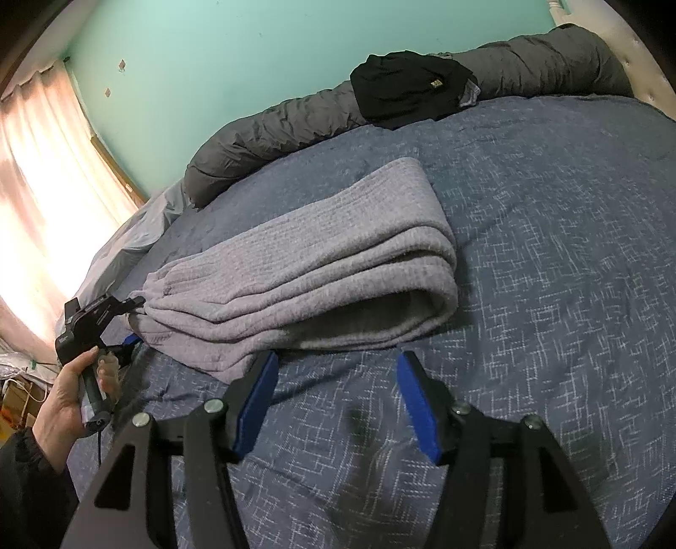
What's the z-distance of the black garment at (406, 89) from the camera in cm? 56.6 centimeters
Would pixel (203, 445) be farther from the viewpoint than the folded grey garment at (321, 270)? No
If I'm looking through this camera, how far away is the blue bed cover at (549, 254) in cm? 15.9 centimeters
